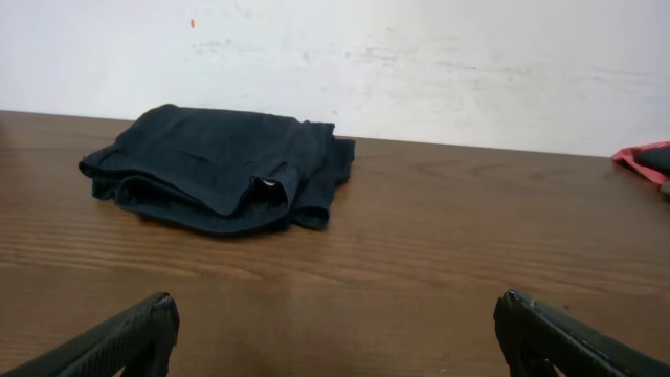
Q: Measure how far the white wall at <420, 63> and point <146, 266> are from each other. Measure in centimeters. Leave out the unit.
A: 47.9
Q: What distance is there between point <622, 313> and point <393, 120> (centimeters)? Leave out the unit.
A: 40.8
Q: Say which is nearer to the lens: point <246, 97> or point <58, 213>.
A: point <58, 213>
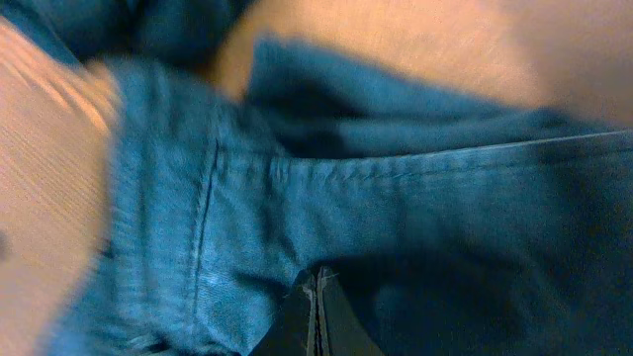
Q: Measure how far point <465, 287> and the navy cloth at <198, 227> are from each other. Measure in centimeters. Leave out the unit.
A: 14.9
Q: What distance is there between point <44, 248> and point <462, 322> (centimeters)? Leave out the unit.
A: 29.9
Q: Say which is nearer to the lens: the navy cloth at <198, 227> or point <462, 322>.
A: point <462, 322>
